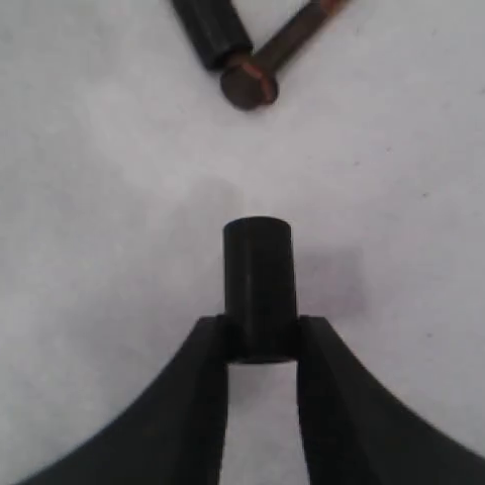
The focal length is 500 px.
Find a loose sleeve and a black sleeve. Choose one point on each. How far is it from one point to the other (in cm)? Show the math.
Loose sleeve: pixel (210, 29), depth ≈ 16.0 cm
Black sleeve: pixel (260, 282), depth ≈ 12.1 cm
Difference in the image plane ≈ 7.8 cm
Depth difference = 16.0 − 12.1 = 3.9 cm
Total distance = √(difference in the image plane² + depth difference²) = √(7.8² + 3.9²) = 8.7 cm
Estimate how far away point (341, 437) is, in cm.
7.1
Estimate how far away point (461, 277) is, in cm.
18.5
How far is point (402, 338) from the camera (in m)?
0.175
